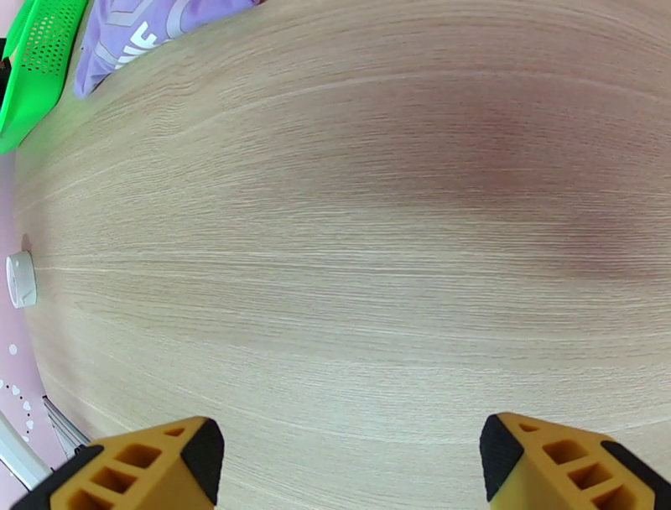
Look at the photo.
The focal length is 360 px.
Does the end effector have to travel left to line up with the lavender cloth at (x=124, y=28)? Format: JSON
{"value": true}

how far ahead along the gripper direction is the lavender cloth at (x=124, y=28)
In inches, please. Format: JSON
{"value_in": 6.9}

